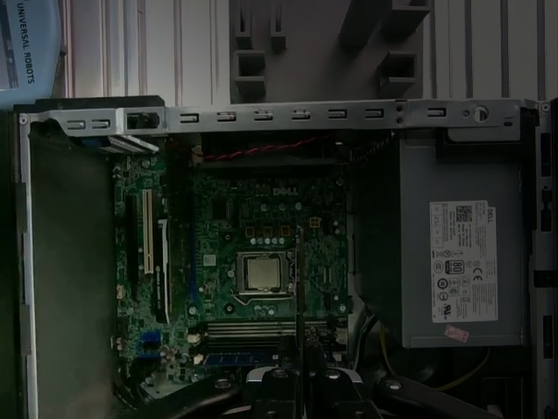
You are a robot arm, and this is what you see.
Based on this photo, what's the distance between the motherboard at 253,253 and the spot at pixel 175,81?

20.3 centimetres.

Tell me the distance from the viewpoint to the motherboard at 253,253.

35.8 centimetres.

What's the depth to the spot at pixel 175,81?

37.5 centimetres.

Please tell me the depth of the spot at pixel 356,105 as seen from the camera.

20.6 centimetres.

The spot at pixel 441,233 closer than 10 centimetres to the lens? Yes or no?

No.

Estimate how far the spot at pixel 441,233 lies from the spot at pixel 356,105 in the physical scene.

9.7 centimetres.

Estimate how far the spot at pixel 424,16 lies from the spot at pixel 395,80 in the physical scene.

7.4 centimetres.

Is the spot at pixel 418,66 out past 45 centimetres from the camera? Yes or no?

No.

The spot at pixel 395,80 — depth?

33.4 centimetres.

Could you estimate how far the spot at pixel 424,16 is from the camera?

34.2 centimetres.

